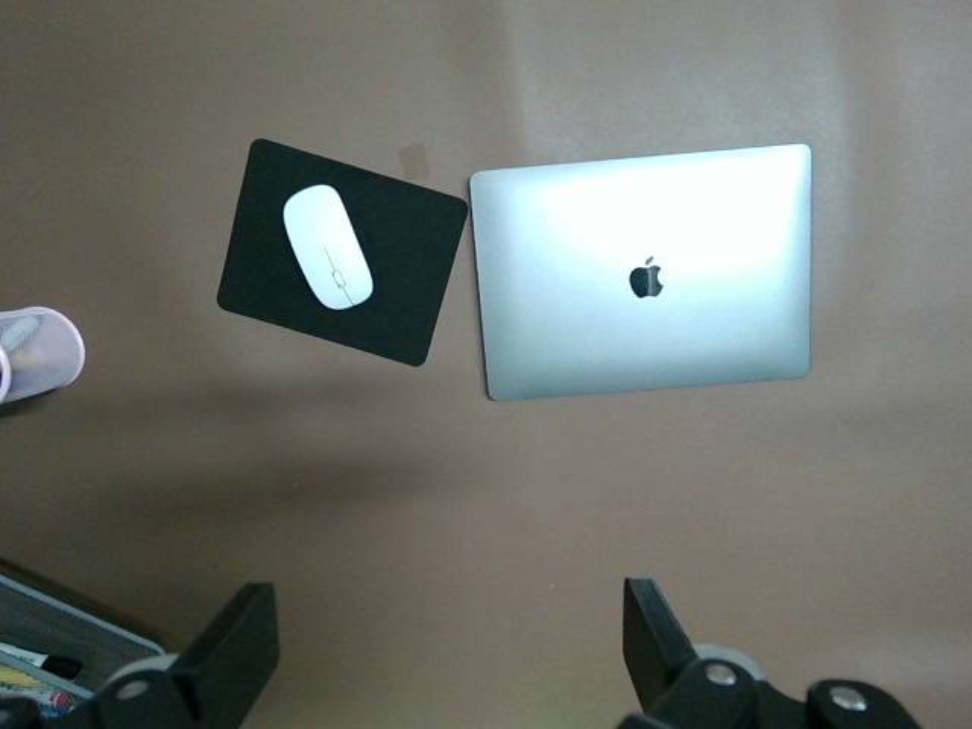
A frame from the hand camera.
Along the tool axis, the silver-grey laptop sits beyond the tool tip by 0.385 m.
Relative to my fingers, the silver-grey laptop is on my right.
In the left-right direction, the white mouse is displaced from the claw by 0.140 m to the left.
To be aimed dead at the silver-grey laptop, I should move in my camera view up.
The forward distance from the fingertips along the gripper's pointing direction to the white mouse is 0.373 m.
